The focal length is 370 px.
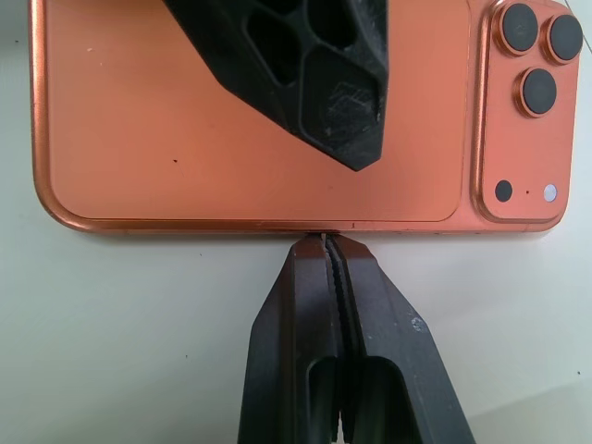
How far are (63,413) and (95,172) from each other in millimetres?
53

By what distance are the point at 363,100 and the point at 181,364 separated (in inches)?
2.77

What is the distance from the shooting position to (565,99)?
4.59 inches

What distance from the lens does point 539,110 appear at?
0.371 ft

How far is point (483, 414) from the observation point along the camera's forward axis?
0.340 feet

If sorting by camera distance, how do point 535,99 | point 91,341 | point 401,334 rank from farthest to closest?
point 535,99
point 91,341
point 401,334

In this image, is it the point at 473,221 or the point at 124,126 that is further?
the point at 473,221

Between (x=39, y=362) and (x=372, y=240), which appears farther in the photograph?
(x=372, y=240)

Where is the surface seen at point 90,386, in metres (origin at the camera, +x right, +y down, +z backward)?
(-0.045, 0.037, -0.081)

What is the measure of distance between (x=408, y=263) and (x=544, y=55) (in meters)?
0.08

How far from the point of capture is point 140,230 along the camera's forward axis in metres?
0.09

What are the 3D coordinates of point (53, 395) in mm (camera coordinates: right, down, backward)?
(-52, 38, -79)

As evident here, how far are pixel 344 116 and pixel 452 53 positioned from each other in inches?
2.67

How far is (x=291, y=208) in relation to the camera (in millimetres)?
88

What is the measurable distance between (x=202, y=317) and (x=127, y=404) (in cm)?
2.5

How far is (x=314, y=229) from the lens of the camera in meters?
0.09

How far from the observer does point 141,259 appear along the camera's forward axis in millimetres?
88

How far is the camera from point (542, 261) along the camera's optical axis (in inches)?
4.99

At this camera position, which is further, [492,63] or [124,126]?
[492,63]

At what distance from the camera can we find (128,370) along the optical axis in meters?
0.08

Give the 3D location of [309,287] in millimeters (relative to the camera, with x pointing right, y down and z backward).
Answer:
(3, 12, -68)

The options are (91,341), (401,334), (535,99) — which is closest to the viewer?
(401,334)
